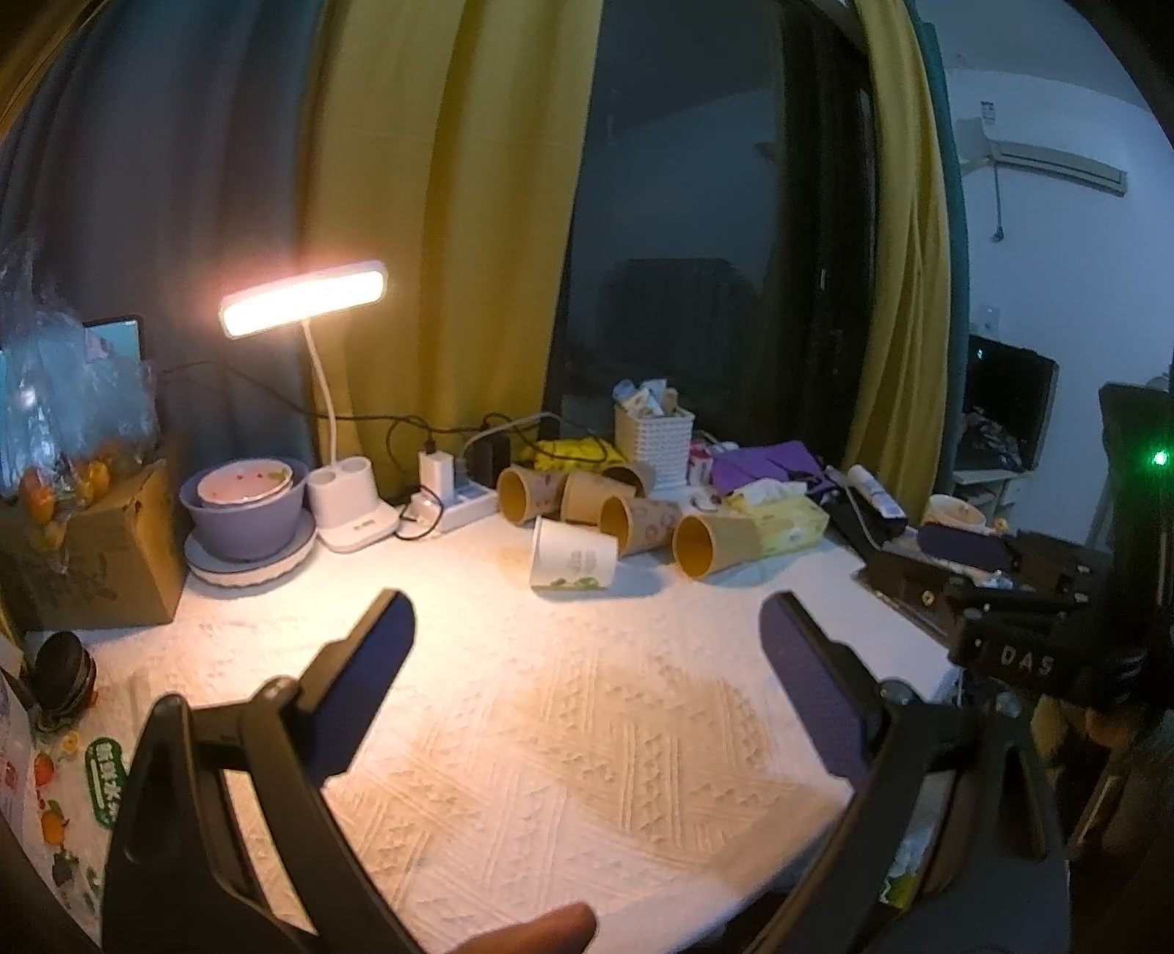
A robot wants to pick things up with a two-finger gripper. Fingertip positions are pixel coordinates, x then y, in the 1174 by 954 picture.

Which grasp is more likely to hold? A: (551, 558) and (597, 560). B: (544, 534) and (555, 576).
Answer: B

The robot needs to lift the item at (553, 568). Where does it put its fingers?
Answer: [[529, 556], [620, 563]]

